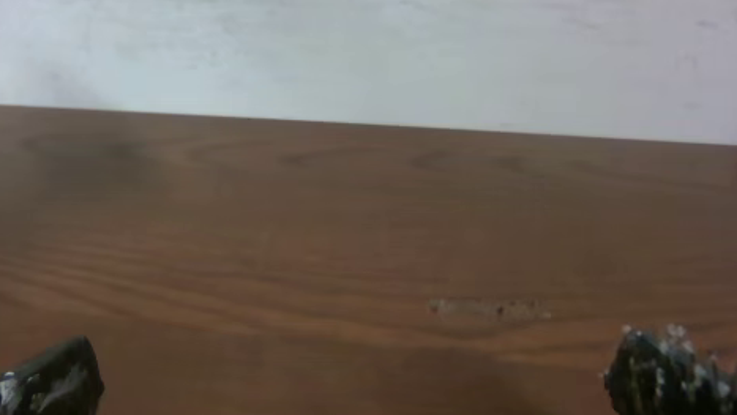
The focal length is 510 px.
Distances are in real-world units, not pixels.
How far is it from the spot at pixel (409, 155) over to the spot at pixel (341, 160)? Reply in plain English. I get 7.2 centimetres.
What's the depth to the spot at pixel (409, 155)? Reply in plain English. Its depth is about 54.7 centimetres.
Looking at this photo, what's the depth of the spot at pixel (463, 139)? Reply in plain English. The spot at pixel (463, 139) sits about 58.4 centimetres away.
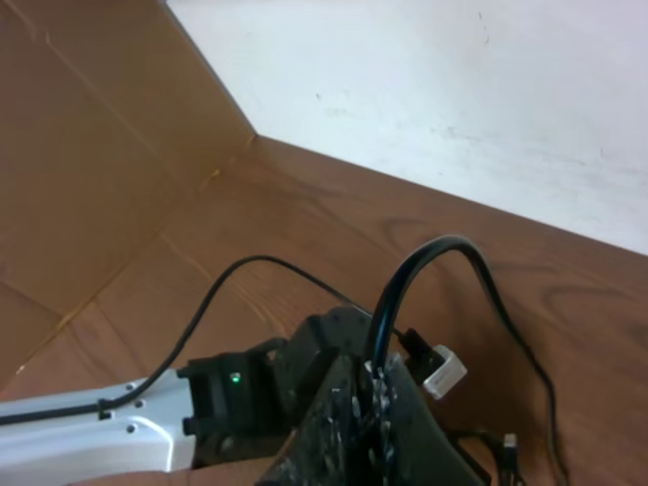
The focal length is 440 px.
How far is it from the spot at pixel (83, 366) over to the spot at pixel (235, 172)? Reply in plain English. I get 52.6 centimetres.
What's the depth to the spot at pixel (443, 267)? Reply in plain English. Its depth is about 65.7 centimetres.
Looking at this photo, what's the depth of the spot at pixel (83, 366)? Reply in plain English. The spot at pixel (83, 366) sits about 90.2 centimetres away.
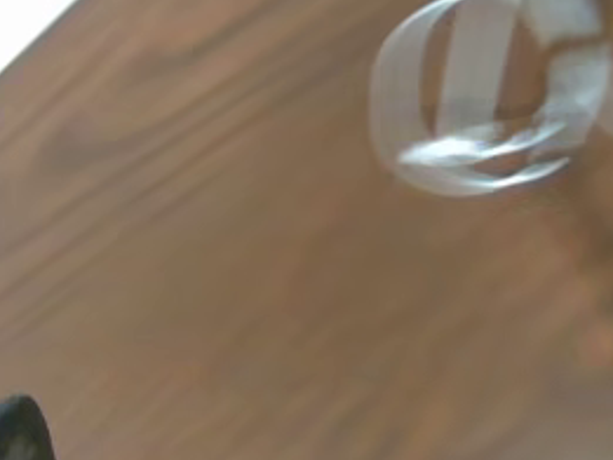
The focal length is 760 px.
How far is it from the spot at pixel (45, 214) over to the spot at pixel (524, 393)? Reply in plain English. I get 30.8 centimetres.
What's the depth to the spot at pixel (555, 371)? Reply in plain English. Its depth is about 32.6 centimetres.
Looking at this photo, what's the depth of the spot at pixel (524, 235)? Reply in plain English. The spot at pixel (524, 235) sits about 33.7 centimetres away.
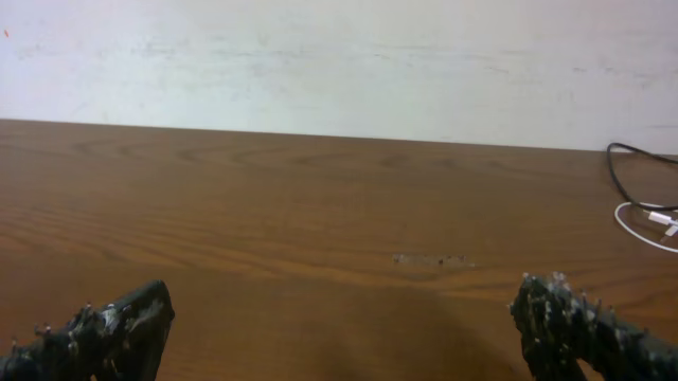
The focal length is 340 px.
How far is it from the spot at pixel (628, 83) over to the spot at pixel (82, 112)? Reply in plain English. I get 96.3 centimetres.
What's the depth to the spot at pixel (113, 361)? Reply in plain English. Its depth is about 7.2 centimetres.
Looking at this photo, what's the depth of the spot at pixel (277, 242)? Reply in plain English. The spot at pixel (277, 242) sits about 37.5 centimetres away.
